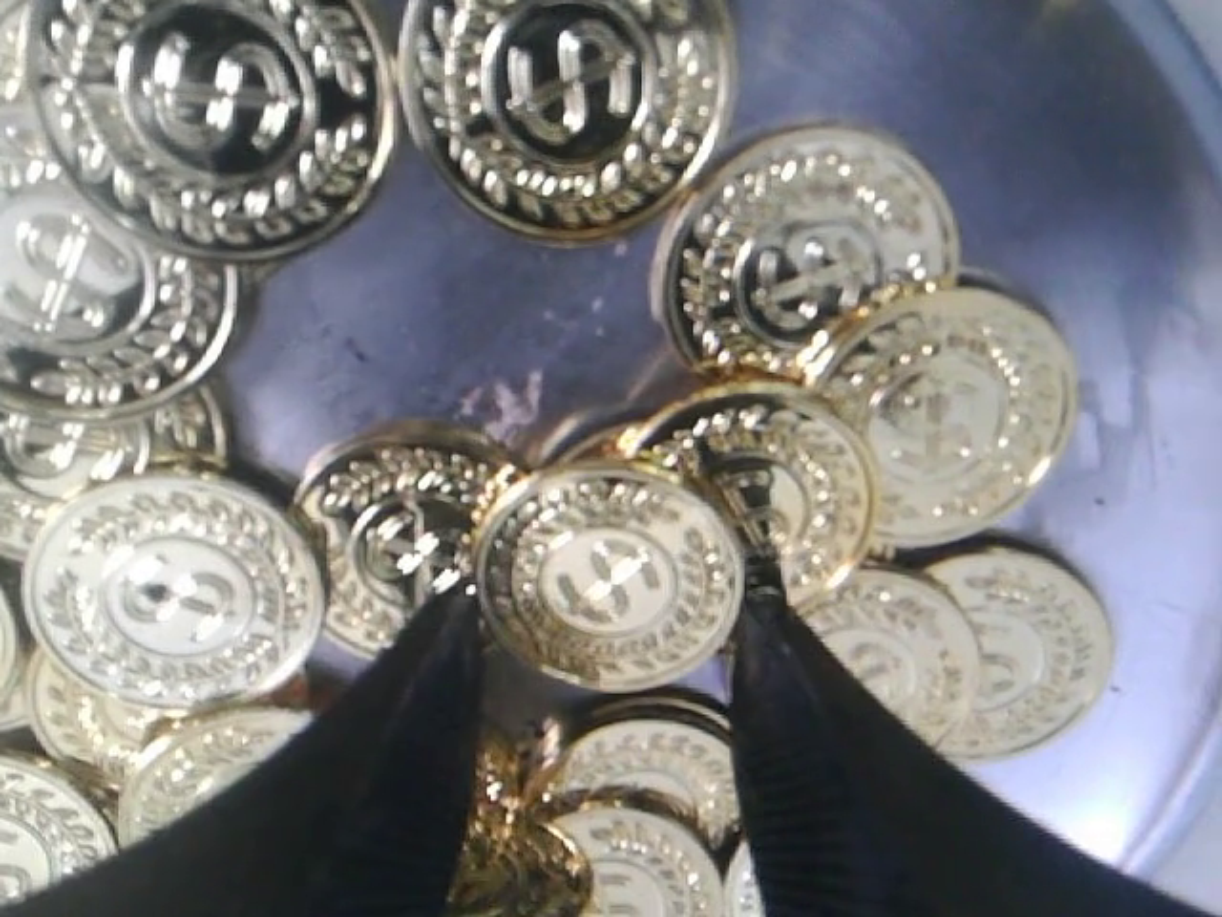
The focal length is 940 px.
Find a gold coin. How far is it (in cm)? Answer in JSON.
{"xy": [957, 381], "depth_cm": 11.3}
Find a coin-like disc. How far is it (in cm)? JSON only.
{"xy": [1041, 625], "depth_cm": 12.7}
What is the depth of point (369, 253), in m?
0.105
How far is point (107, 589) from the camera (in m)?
0.115
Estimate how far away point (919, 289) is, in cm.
10.9
